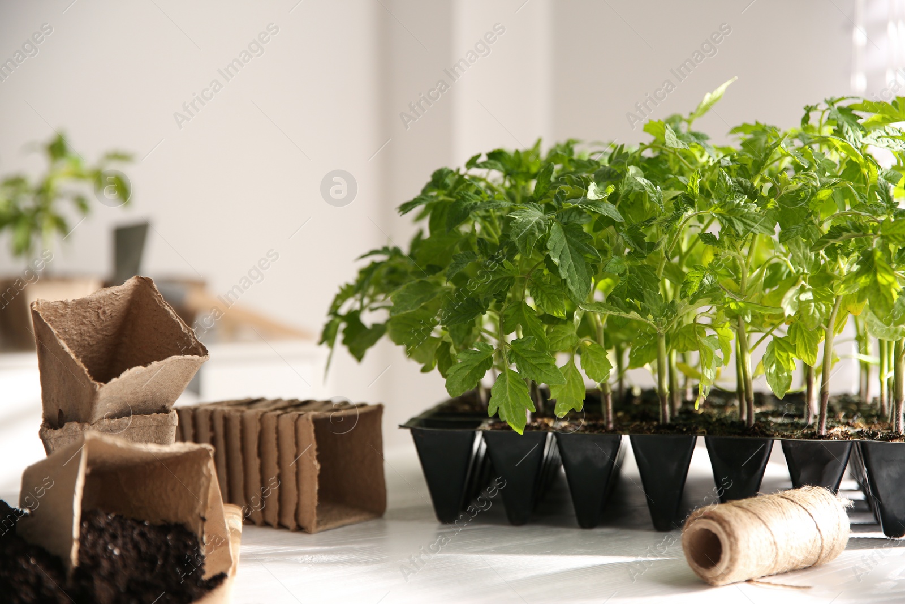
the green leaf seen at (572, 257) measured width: 3 cm
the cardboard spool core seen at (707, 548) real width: 3 cm
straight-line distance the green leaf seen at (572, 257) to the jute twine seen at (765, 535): 19 cm
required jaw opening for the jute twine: 4 cm
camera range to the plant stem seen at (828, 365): 62 cm
